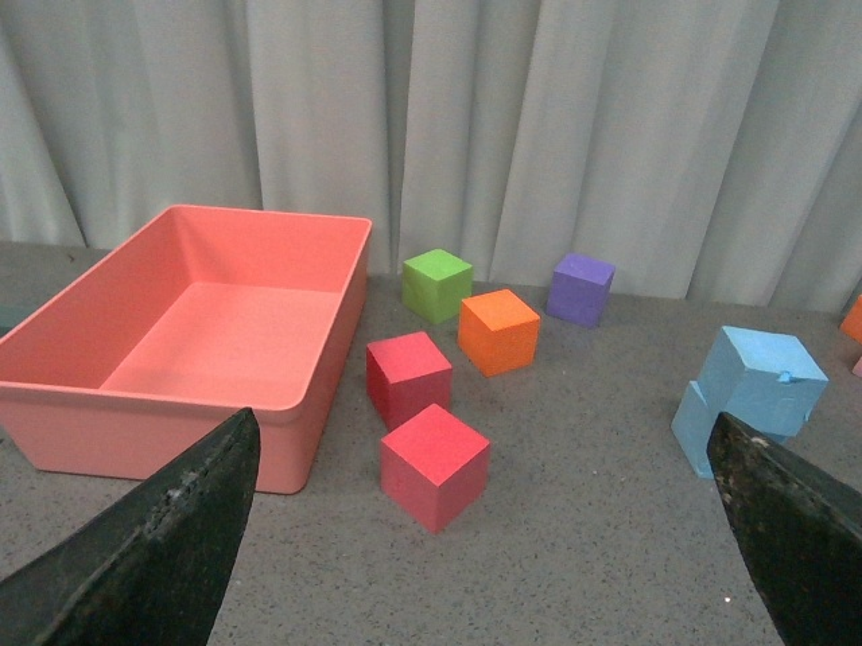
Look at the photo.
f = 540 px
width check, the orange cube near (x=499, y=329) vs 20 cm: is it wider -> nope
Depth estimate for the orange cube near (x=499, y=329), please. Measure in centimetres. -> The distance between the lens and the orange cube near (x=499, y=329) is 52.6 cm.
